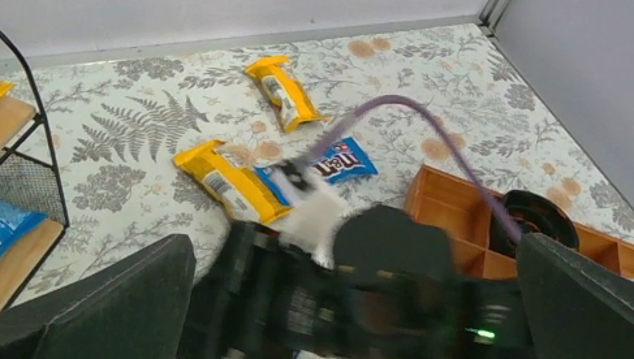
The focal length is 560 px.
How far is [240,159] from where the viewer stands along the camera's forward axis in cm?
64.6

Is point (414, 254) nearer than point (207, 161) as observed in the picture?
Yes

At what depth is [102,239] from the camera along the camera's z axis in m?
0.556

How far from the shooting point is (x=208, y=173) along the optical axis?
605 mm

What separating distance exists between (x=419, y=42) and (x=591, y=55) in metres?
0.271

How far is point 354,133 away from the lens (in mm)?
721

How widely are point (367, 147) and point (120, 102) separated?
298mm

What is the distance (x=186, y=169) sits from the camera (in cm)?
61.6

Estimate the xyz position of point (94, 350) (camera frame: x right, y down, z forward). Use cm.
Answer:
(-3.7, 2.8, 9.7)

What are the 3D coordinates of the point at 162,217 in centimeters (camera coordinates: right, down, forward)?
(-15.6, 3.9, 58.4)

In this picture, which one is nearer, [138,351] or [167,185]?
[138,351]

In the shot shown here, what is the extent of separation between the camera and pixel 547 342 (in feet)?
0.398

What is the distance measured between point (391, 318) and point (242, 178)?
32.1 cm

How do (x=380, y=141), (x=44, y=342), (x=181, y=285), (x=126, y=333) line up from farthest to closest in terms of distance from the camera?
(x=380, y=141)
(x=181, y=285)
(x=126, y=333)
(x=44, y=342)

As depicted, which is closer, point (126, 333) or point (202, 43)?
point (126, 333)

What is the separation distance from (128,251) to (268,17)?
1.312 ft

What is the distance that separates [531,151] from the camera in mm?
781

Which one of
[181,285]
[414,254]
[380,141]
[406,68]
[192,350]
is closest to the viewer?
[181,285]

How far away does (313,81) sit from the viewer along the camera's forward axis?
0.763 m

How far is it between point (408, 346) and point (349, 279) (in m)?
0.069

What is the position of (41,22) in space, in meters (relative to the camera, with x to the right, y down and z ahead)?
(-0.314, -0.179, 0.661)

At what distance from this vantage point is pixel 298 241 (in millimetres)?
398

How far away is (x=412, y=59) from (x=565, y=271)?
768 mm
